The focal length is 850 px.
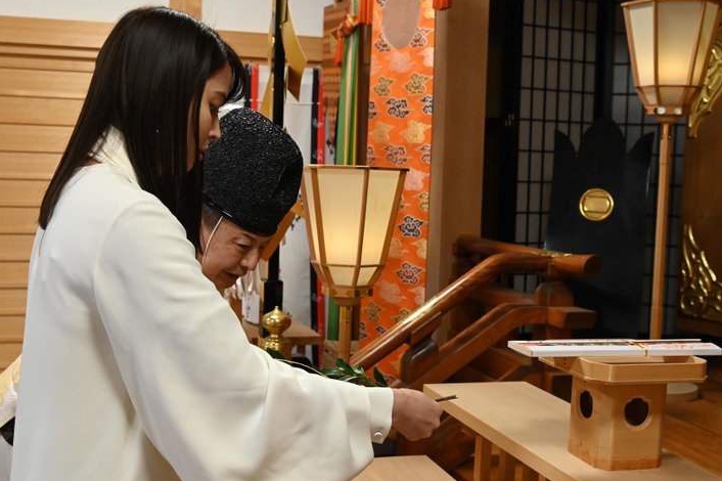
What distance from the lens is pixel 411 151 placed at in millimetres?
5501

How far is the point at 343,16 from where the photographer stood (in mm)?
5930

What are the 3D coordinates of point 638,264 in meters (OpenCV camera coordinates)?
(1.75, 0.15, 5.41)

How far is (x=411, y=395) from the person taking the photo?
1596 millimetres

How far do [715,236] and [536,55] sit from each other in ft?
6.77

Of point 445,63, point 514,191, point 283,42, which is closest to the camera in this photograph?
point 283,42

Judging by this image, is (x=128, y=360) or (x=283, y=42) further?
(x=283, y=42)

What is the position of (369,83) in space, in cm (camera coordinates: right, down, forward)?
(6, -107, 578)

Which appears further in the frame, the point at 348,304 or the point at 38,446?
the point at 348,304

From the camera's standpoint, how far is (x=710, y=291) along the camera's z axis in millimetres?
6683

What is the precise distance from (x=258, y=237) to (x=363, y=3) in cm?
381

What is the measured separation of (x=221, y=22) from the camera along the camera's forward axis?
19.4 ft

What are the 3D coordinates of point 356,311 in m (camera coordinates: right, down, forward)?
(-0.03, 0.53, 6.30)

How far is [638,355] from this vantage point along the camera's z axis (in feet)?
6.54

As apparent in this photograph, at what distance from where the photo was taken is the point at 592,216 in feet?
19.2

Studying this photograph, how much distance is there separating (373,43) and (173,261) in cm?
451

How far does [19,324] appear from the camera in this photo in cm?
581

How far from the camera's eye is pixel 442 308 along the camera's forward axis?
4.17 meters

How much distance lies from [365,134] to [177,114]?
466 centimetres

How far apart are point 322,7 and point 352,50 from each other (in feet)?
1.80

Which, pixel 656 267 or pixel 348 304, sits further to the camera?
pixel 656 267

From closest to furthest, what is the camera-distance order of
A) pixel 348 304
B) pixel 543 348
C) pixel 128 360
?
pixel 128 360 < pixel 543 348 < pixel 348 304

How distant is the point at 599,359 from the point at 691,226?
5.37 metres
